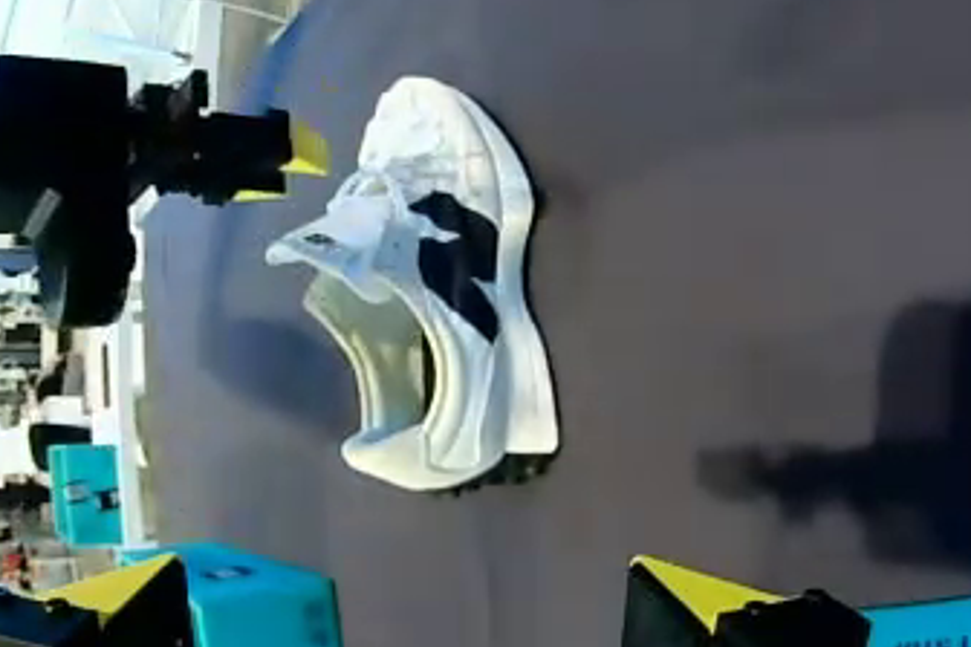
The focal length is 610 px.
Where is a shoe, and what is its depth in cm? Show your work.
Location: (417, 249)
Edge pixels: (365, 134), (496, 473)
Size in the image = √((496 − 365)² + (473 − 134)²) = 363 px
Physical size ≈ 22.5 cm
Distance from the camera = focal length × physical size ÷ size in the image = 610 × 22.5 ÷ 363 = 37.8 cm
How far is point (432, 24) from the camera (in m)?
0.471
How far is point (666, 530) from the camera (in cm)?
30.3
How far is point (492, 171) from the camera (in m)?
0.374
